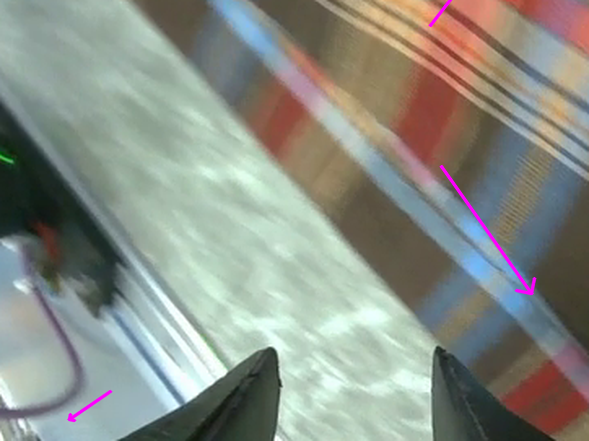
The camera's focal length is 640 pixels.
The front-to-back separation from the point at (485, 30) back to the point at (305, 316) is 11.8 centimeters.
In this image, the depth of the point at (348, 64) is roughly 18.2 centimeters.
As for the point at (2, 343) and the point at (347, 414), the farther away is the point at (2, 343).
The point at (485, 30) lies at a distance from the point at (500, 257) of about 5.6 centimeters.
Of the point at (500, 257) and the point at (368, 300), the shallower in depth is the point at (500, 257).
